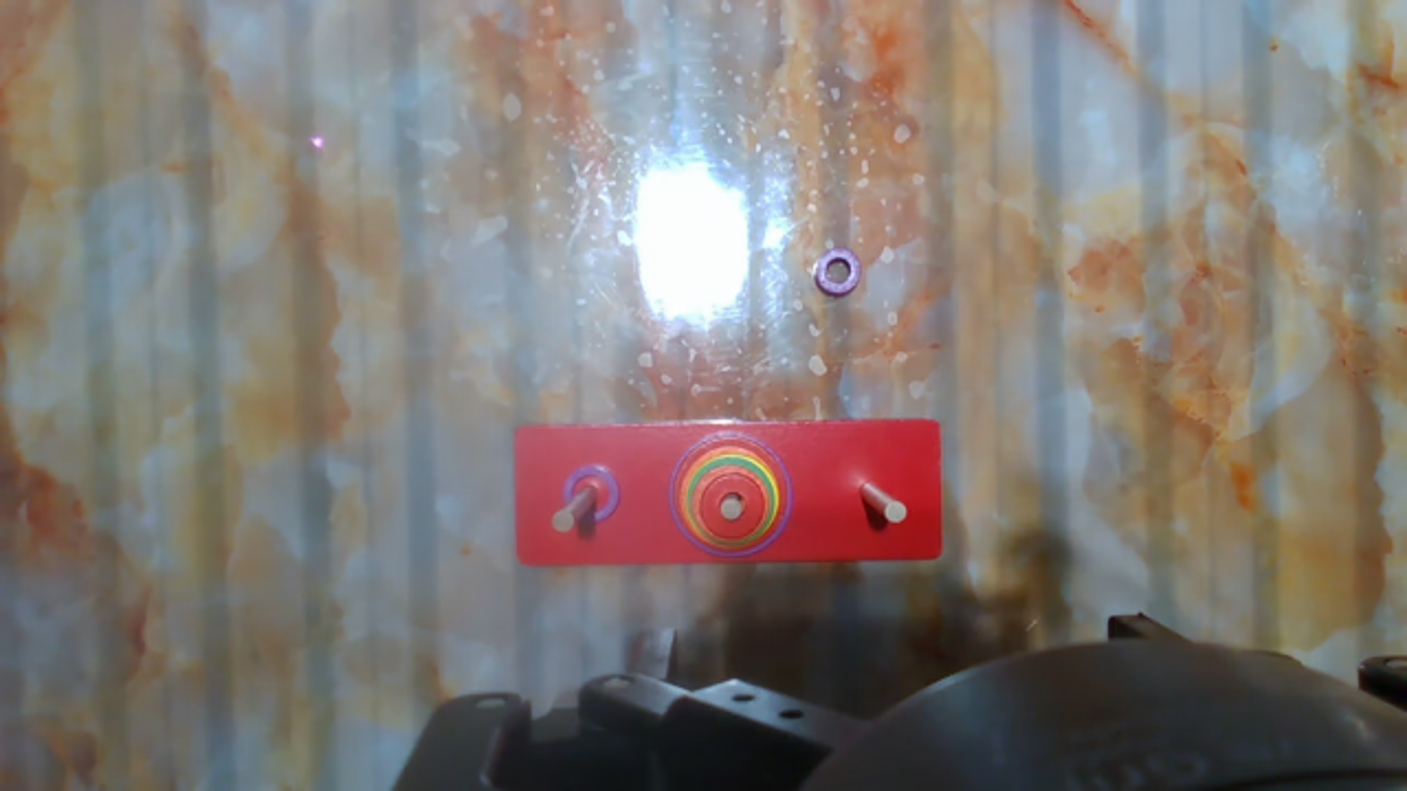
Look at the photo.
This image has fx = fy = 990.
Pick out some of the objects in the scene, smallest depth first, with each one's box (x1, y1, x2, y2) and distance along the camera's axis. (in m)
- colorful stacking ring: [671, 435, 789, 556]; 0.366 m
- red peg board: [514, 420, 941, 567]; 0.386 m

